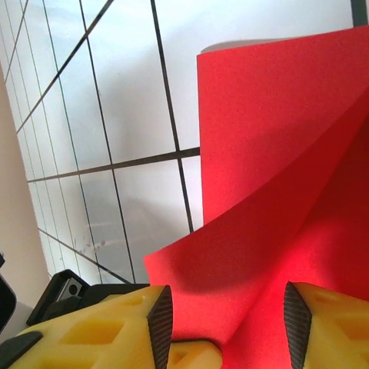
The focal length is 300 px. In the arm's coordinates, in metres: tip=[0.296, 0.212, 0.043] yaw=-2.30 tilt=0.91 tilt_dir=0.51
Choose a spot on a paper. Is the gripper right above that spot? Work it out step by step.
Paper: at (322, 192)
Going straight down, the gripper lands at: (283, 273)
Error right in the image: about 0.011 m
Error up in the image: about 0.030 m
Image right, in the arm's axes = (cos(yaw), sin(yaw)) = (cos(-2.30), sin(-2.30)) = (-0.666, -0.746)
Image up, in the arm's axes = (-sin(yaw), cos(yaw)) = (0.746, -0.666)
Move = error right * image right + error up * image up = 0.011 * (-0.666, -0.746) + 0.030 * (0.746, -0.666) = (0.015, -0.028) m
Goal = tip + move = (0.296, 0.212) + (0.015, -0.028) = (0.311, 0.184) m
Distance to move = sqrt(0.015^2 + (-0.028)^2) = 0.032 m
Lined up (within 0.02 m)? 0.032 >= 0.02, so no
